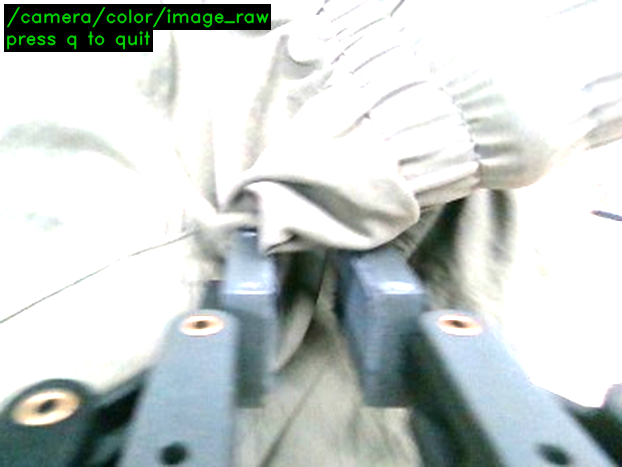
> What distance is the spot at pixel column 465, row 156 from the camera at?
8.5 cm
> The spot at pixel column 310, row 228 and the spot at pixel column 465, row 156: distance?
3.4 cm
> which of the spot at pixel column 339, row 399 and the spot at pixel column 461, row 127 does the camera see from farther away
the spot at pixel column 339, row 399
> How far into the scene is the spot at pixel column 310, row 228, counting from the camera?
9.2 cm
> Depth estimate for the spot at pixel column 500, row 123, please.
8.0 cm
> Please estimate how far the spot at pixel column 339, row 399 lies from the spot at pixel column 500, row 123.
7.9 cm
